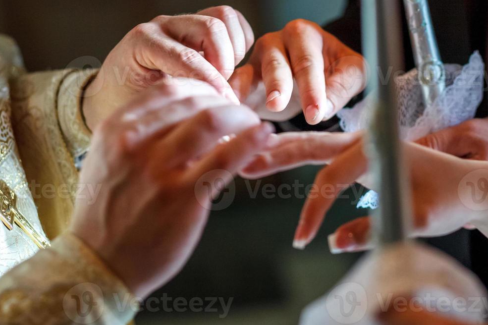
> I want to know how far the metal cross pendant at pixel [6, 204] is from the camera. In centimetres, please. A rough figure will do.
68 centimetres, roughly.
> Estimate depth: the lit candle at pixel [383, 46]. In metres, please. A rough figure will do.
Estimated at 0.43 metres.
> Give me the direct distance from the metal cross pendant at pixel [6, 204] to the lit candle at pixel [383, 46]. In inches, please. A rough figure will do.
approx 15 inches
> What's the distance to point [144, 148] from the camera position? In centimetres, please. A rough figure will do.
Around 53 centimetres.
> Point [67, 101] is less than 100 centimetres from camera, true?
Yes.
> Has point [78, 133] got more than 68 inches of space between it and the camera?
No.
